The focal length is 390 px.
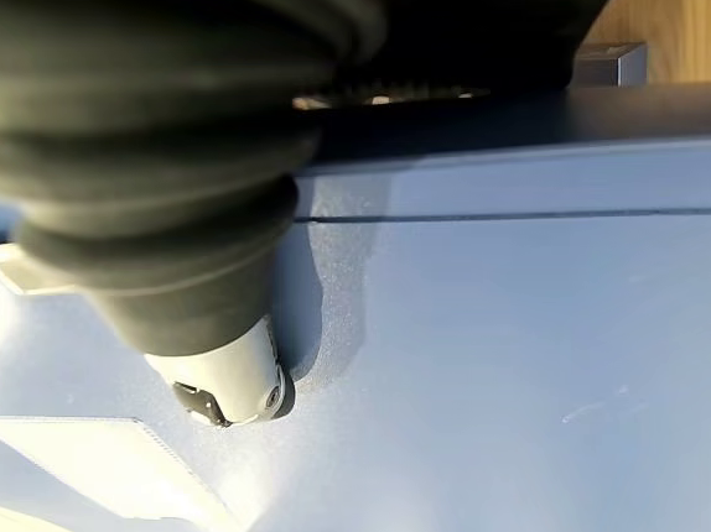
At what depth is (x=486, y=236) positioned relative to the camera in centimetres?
9.6

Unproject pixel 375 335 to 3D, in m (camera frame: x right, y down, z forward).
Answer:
(0.005, 0.018, 0.101)

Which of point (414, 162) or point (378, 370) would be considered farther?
point (378, 370)

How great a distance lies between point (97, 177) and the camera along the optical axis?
0.199 ft

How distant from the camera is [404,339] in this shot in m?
0.102

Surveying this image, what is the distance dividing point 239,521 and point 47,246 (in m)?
0.193

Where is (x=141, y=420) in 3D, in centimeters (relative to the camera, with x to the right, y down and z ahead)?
(-9.1, 6.6, 15.8)

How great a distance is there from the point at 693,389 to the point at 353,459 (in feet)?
0.328

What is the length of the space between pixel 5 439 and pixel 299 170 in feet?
0.710

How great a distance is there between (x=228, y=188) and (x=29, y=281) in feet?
0.306

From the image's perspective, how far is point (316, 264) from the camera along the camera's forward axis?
3.51 inches

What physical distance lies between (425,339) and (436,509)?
0.076 m

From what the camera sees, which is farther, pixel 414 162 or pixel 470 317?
pixel 470 317

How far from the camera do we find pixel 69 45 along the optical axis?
62 millimetres

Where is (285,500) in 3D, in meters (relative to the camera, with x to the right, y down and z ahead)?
(-0.034, 0.113, 0.179)

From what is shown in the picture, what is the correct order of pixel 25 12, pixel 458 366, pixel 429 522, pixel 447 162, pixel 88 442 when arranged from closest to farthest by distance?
pixel 25 12
pixel 447 162
pixel 458 366
pixel 429 522
pixel 88 442

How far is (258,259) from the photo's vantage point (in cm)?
8.1

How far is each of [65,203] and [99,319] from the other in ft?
0.218

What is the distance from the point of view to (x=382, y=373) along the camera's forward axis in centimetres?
10.8

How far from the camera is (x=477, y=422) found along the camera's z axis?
0.116 metres

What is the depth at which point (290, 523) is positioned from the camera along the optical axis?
19.2cm

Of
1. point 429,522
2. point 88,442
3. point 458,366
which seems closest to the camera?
point 458,366

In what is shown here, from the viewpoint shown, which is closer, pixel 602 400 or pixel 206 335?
pixel 206 335
